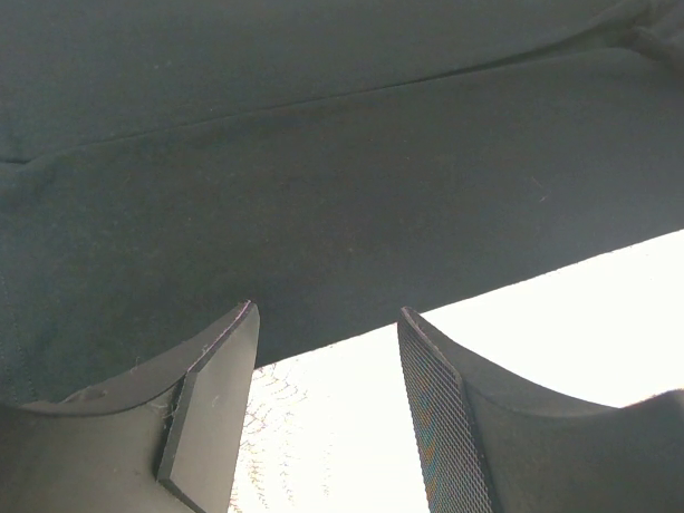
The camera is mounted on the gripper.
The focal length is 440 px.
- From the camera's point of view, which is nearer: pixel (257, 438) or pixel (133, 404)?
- Pixel (133, 404).
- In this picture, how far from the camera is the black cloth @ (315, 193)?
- 24 centimetres.
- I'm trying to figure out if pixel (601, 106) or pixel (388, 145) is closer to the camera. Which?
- Pixel (388, 145).
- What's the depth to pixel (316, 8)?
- 27 centimetres.
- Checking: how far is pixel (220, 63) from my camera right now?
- 24 centimetres.
